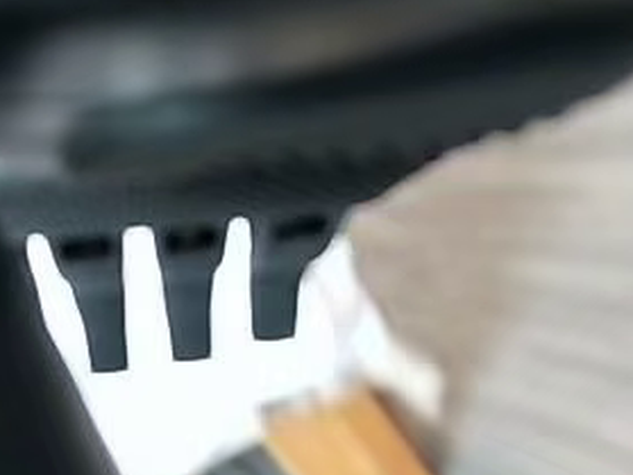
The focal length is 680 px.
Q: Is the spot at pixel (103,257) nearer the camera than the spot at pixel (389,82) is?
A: no
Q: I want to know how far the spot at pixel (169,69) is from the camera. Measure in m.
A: 0.059 metres
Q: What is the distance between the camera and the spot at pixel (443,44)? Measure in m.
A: 0.064 metres
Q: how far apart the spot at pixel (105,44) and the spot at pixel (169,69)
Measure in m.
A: 0.006 metres
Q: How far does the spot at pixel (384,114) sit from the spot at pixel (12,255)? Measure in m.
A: 0.040 metres
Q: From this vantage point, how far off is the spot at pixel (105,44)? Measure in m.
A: 0.055 metres
